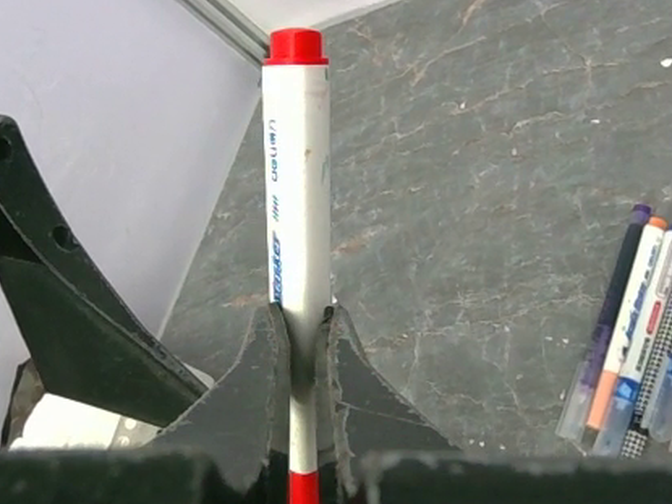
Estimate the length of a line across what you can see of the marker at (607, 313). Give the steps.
Actual span ≈ 14.0 cm
Edges: (568, 437), (642, 204)
Span in pixels = √((642 − 568)² + (437 − 204)²) = 244 px
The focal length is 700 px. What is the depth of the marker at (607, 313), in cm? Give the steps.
Depth = focal length × actual span ÷ span in pixels = 700 × 14.0 ÷ 244 = 40.2 cm
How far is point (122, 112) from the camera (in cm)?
78.0
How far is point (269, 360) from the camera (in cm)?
10.9
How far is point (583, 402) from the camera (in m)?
0.374
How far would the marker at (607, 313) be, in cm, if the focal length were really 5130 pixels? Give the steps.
Depth = focal length × actual span ÷ span in pixels = 5130 × 14.0 ÷ 244 = 294.3 cm
